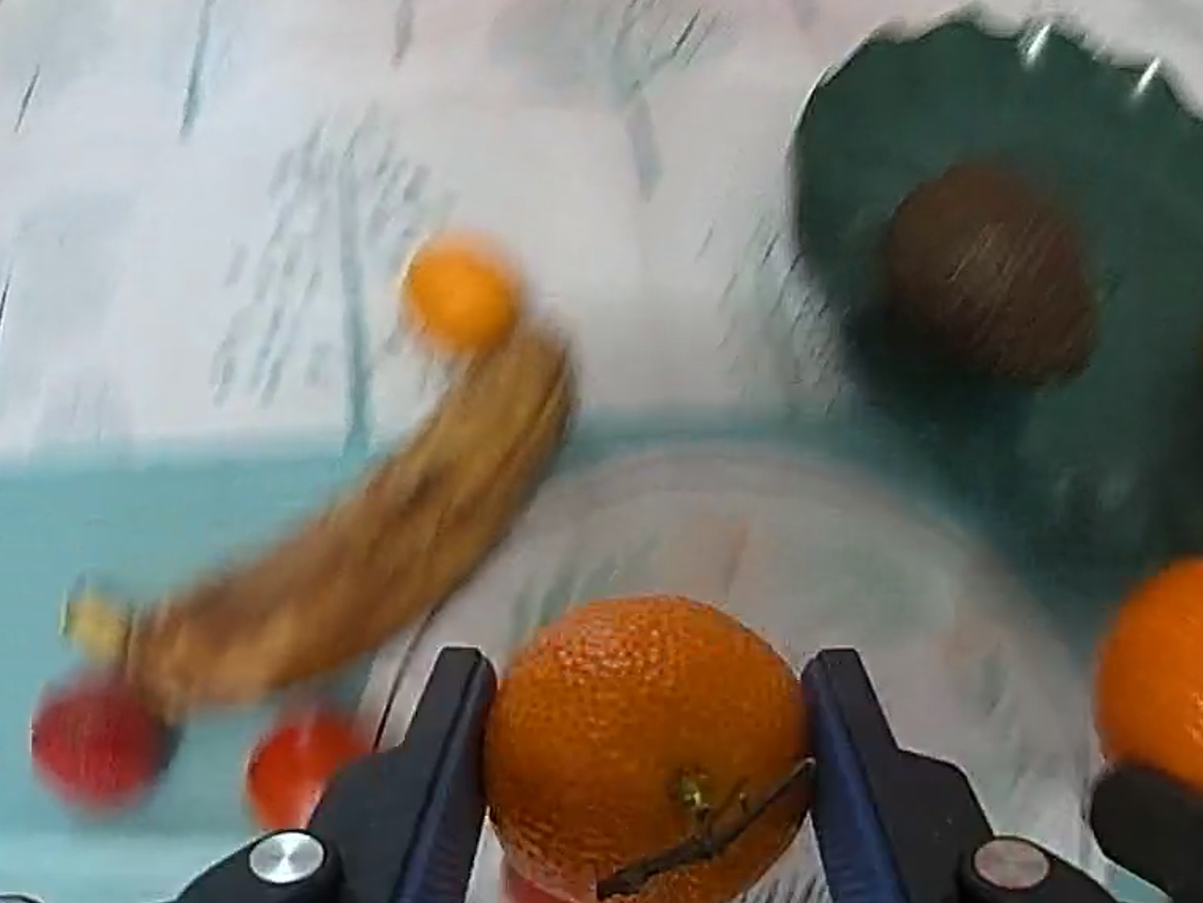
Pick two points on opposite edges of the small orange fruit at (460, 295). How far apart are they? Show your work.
True size: about 3.3 cm
Edge pixels: (418, 335), (503, 256)
Size in pixels = sqrt((503 - 418)^2 + (335 - 256)^2) = 116 px
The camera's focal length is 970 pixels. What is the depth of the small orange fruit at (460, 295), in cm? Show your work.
Distance = focal length * true size / size in pixels = 970 * 3.3 / 116 = 27.6 cm
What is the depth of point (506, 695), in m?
0.108
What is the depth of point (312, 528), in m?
0.220
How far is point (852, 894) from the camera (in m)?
0.087
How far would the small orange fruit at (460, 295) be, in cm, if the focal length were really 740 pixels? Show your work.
Distance = focal length * true size / size in pixels = 740 * 3.3 / 116 = 21.1 cm
